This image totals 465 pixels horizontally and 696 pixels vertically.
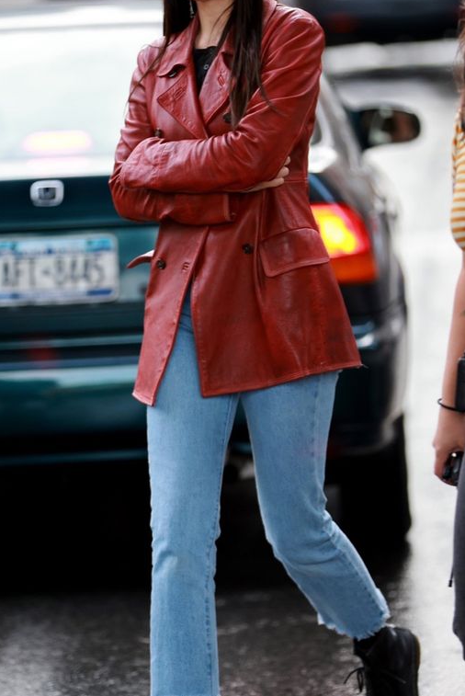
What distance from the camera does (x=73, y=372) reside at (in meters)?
10.4

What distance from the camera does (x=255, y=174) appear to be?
762cm

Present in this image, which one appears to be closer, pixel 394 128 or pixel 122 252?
pixel 122 252

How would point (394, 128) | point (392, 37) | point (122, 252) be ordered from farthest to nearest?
point (392, 37)
point (394, 128)
point (122, 252)

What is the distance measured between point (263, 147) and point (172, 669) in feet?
3.52

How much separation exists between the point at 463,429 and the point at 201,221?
74 cm

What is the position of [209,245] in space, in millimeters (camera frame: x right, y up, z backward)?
(-44, 201, -7760)

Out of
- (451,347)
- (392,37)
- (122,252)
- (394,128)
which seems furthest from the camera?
(392,37)

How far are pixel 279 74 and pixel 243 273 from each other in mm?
399

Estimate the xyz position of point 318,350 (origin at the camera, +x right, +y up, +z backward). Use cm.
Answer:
(17, -1, -785)

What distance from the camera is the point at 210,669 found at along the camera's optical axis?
7.89 metres

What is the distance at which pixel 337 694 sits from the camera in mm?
9326

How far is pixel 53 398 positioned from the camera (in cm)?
1041

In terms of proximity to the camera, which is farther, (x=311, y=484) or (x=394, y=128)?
(x=394, y=128)

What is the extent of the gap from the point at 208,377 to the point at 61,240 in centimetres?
263

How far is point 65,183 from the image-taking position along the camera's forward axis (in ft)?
33.9

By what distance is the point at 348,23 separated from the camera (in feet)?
124

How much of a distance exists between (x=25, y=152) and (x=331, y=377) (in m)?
3.03

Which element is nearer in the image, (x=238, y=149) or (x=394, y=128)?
(x=238, y=149)

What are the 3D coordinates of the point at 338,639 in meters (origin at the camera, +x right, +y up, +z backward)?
(0.27, -0.75, -10.18)

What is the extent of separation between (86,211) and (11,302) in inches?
12.9

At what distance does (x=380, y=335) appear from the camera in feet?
34.8

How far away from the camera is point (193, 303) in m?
7.72
